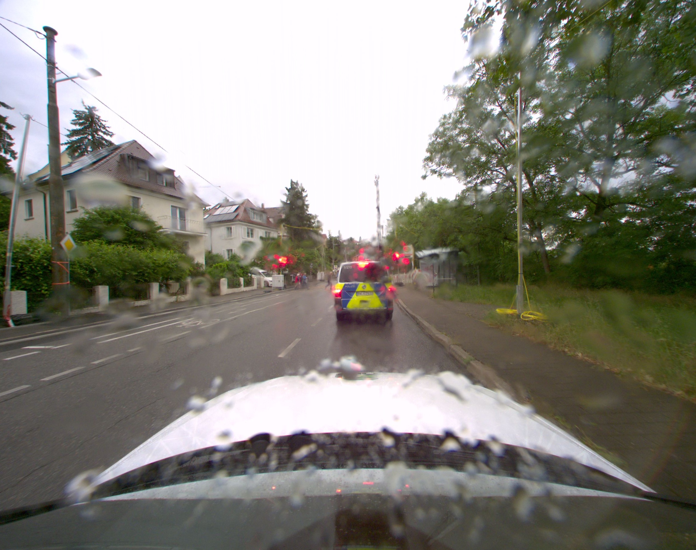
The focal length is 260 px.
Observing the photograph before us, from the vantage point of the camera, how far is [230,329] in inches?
285

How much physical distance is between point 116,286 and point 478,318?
46.6 ft

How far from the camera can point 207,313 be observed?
10170mm

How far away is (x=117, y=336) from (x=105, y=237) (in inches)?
439

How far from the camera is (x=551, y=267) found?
13.6 metres

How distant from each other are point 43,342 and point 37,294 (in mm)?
3979

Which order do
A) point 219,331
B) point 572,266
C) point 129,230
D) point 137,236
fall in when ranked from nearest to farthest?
point 219,331 → point 572,266 → point 129,230 → point 137,236

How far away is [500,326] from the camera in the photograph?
6.09 meters

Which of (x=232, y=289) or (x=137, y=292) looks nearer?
(x=137, y=292)

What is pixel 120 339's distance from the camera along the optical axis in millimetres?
6207

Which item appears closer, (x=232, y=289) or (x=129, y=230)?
(x=129, y=230)

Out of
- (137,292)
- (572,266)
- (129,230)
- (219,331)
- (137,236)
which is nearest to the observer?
(219,331)

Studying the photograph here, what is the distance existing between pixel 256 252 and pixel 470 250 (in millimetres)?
23542

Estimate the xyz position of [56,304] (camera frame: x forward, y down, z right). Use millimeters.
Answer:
(8606, 999, -9799)

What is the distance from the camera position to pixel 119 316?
30.3 ft

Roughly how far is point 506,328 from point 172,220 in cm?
2494

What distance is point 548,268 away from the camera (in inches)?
534

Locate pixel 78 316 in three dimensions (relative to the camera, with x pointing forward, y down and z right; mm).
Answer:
(8768, 1425, -9256)

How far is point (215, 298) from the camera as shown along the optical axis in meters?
16.6

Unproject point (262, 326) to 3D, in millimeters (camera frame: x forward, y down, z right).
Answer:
(7726, 1542, -2689)

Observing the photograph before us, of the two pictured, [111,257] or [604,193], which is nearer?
[111,257]

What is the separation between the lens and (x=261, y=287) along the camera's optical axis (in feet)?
81.1

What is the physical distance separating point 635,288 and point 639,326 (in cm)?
896
